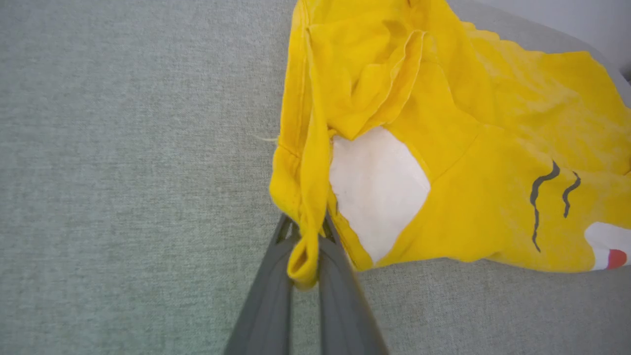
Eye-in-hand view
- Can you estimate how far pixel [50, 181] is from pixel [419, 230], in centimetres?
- About 18.2 centimetres.
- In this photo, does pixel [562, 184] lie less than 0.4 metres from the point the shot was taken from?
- Yes.
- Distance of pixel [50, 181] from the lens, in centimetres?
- Looks like 10.7 centimetres.
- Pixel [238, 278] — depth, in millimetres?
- It's roughly 112 millimetres from the lens.
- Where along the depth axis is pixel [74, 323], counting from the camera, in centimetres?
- It's roughly 9.3 centimetres from the lens.
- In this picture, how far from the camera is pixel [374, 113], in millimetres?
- Depth: 139 millimetres.
